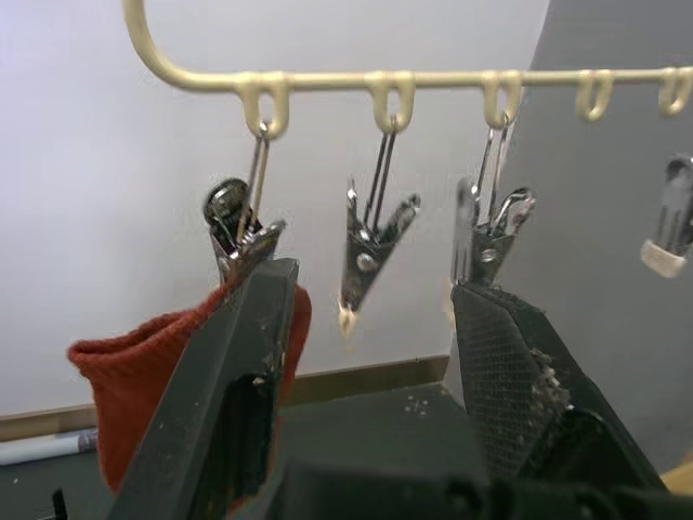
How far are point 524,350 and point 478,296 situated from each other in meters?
0.024

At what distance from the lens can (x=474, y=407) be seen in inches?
3.45

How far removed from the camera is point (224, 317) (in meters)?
0.075

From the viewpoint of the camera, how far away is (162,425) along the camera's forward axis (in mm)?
60

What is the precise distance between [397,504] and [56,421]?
99.0 cm

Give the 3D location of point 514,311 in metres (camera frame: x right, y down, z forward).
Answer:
(0.033, 0.010, 0.081)

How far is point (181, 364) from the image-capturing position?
6.9 centimetres

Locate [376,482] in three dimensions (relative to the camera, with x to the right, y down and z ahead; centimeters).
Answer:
(0.4, 2.8, 5.5)

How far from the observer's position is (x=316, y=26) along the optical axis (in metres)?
0.597

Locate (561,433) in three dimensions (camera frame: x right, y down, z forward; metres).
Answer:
(0.033, 0.026, 0.064)

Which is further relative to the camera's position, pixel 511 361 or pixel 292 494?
pixel 511 361

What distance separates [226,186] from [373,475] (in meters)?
0.142

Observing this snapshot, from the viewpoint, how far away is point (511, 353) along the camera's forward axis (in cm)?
7.6

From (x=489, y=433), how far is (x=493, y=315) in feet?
0.074

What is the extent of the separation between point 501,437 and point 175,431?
0.055 meters

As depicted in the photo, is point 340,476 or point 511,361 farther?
point 511,361

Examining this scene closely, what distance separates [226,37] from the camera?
567mm

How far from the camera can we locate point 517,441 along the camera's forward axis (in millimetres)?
71

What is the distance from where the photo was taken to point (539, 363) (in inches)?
2.74
